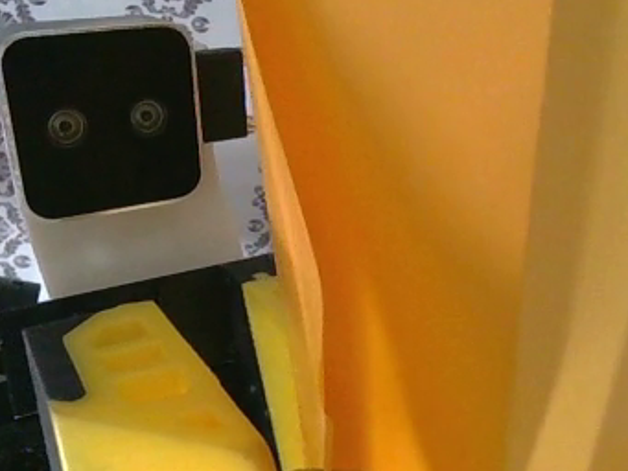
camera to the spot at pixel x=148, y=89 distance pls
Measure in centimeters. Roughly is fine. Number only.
17
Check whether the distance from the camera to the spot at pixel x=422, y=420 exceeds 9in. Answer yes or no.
no
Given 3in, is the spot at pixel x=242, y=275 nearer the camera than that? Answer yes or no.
no
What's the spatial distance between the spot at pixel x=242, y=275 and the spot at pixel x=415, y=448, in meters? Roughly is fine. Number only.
0.07
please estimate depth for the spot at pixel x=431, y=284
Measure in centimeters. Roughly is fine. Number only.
11
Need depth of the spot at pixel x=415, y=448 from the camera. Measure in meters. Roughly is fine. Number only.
0.11
